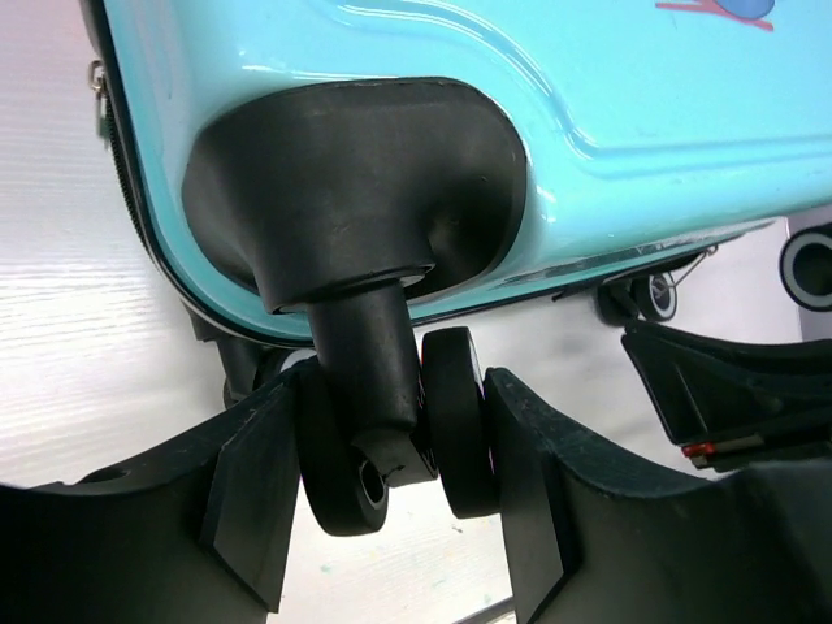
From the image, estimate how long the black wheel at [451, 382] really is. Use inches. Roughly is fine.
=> around 2 inches
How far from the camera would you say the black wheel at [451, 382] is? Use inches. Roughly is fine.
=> around 5 inches
